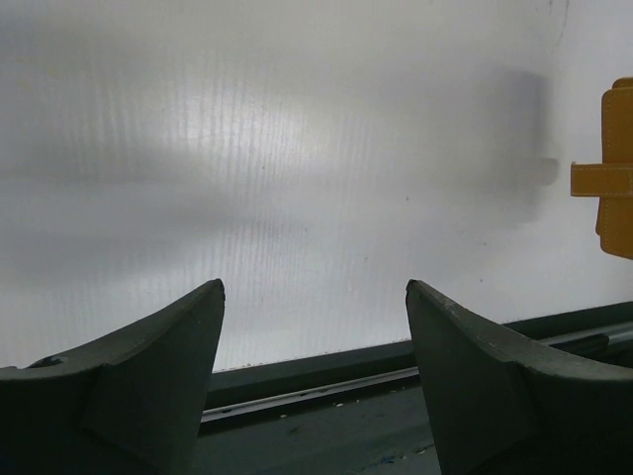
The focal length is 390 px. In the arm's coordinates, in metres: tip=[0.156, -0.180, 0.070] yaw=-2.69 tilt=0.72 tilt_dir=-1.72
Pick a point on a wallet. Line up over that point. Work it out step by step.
Wallet: pixel (607, 180)
Spot straight below the gripper: (255, 244)
Gap right in the picture ≈ 0.179 m
Gap up in the picture ≈ 0.031 m
Picture right, in the arm's axes = (cos(yaw), sin(yaw)) = (cos(-2.69), sin(-2.69)) = (-0.900, -0.436)
Picture up, in the arm's axes = (-sin(yaw), cos(yaw)) = (0.436, -0.900)
Move = gap right × picture right + gap up × picture up = 0.179 × (-0.900, -0.436) + 0.031 × (0.436, -0.900) = (-0.148, -0.106) m
Goal = tip + move = (0.156, -0.180) + (-0.148, -0.106) = (0.008, -0.286) m
Distance to move = √((-0.148)² + (-0.106)²) = 0.182 m
Lined up to begin with (within 0.02 m)? 0.182 ≥ 0.02, so no
